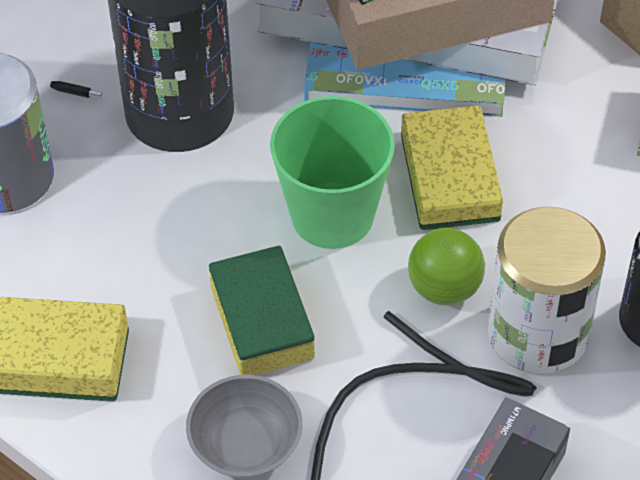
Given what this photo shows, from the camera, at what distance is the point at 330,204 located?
1312 millimetres

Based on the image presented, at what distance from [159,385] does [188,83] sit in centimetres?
23.2

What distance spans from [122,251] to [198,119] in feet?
0.39

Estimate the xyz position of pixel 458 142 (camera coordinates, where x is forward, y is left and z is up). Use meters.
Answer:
(1.401, -0.107, 0.075)

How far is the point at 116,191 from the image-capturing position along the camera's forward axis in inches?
55.47

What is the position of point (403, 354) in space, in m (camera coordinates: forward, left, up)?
(1.319, -0.061, -0.083)

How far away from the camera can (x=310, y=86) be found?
1.45 metres

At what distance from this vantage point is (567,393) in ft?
4.26

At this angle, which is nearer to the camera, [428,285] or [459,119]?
[428,285]

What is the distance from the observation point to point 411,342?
132.5 cm

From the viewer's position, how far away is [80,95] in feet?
4.80

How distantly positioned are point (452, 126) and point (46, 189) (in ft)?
1.04

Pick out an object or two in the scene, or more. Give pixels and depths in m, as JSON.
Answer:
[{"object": "ball", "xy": [446, 266], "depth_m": 1.301}, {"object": "sponge", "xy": [451, 167], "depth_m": 1.386}]

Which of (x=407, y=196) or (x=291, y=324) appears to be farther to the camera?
(x=407, y=196)

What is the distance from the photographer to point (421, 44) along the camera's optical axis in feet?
4.63

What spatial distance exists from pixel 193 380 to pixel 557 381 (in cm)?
26.2

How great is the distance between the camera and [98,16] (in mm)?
1518

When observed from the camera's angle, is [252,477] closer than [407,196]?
Yes
